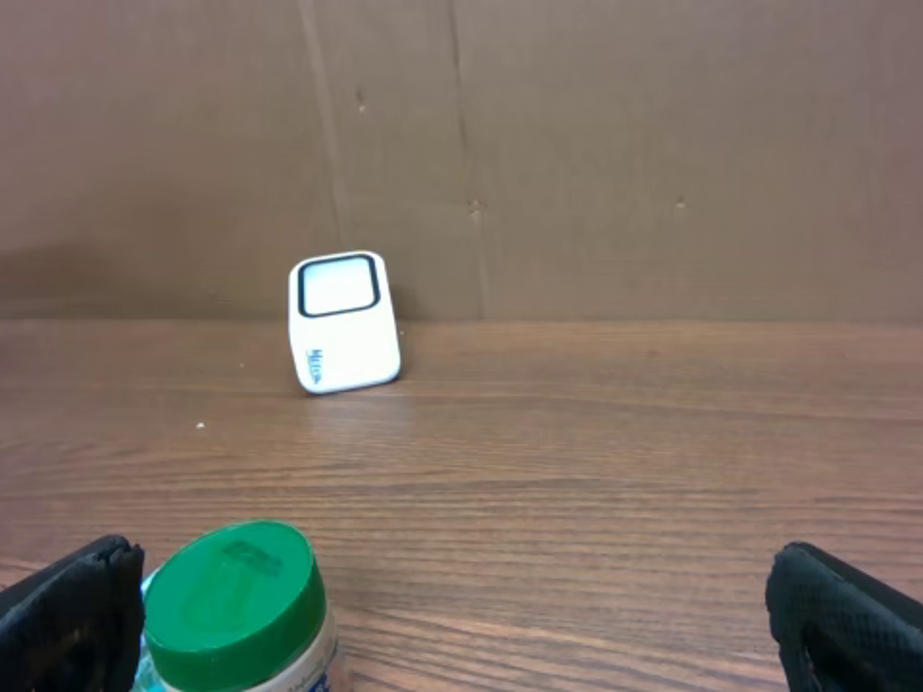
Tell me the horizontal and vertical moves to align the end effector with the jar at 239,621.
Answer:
left 3.3 in, then down 4.4 in
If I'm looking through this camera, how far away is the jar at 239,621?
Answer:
8.7 in
